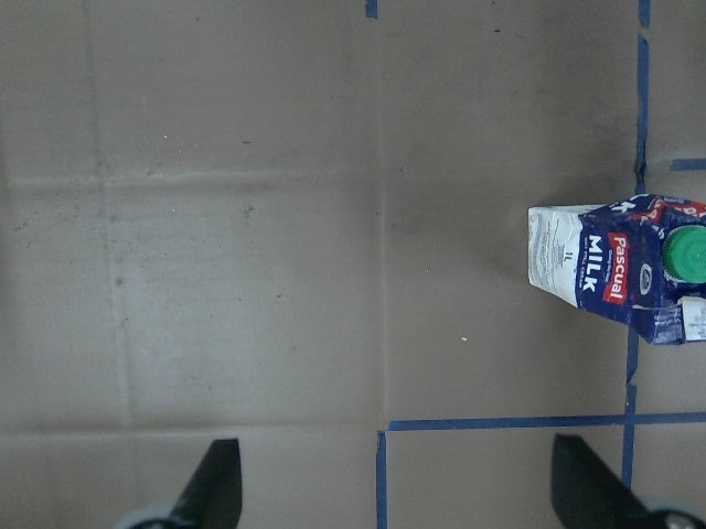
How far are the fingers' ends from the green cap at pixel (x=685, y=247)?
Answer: 21.4 cm
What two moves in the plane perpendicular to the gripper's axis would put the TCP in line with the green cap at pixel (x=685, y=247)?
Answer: right by 16.5 cm; up by 5.6 cm
